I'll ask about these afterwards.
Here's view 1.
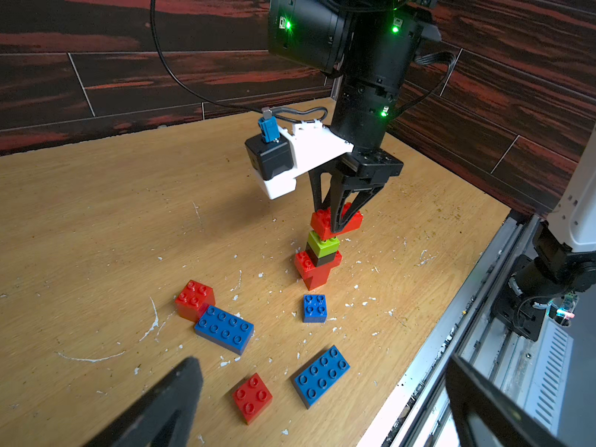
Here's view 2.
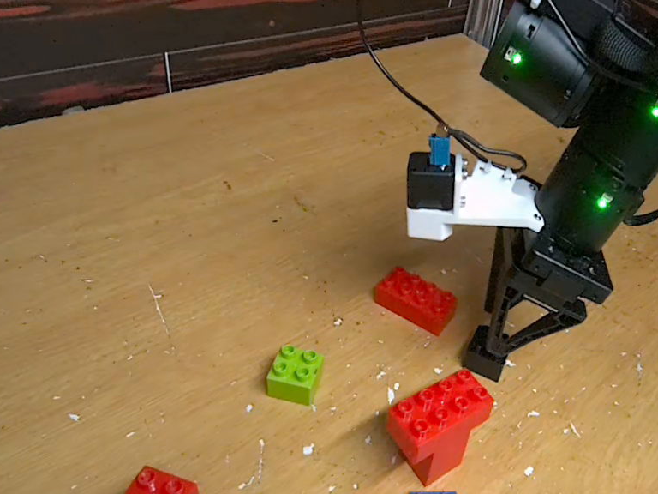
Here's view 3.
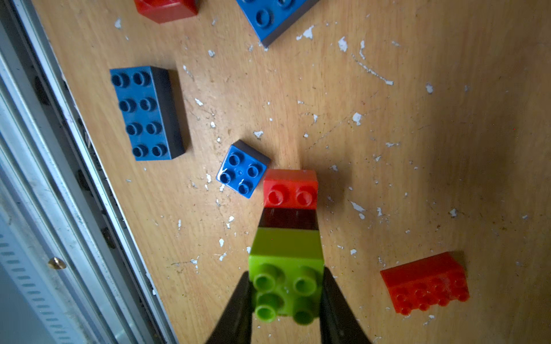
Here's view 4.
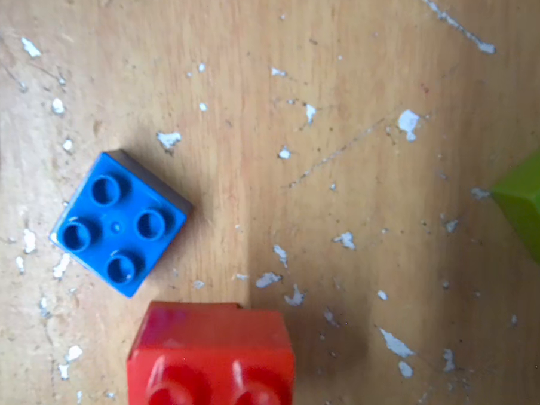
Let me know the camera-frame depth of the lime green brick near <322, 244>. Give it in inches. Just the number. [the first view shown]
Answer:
12.5
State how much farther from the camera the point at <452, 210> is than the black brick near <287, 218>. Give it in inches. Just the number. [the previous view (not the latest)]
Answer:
2.4
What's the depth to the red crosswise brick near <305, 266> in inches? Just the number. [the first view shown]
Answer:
13.4
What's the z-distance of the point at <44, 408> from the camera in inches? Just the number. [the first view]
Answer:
10.3
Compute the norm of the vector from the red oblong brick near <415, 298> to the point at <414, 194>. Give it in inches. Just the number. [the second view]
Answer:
4.5
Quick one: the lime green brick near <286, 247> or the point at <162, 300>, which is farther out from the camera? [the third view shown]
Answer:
point at <162, 300>
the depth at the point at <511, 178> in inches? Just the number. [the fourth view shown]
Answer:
5.7
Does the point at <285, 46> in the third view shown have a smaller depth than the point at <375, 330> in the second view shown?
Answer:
yes
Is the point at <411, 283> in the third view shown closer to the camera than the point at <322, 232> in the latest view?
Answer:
no
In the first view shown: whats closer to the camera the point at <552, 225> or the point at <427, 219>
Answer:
point at <552, 225>
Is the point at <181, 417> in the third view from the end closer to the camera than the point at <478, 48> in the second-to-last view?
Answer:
no
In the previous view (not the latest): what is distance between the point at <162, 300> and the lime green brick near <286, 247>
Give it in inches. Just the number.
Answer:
9.5
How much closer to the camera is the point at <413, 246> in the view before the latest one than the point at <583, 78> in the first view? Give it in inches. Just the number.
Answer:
11.9
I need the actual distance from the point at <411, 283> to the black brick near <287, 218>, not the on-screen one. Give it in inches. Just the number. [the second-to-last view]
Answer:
5.8
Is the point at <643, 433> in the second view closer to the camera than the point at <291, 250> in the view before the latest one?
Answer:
no
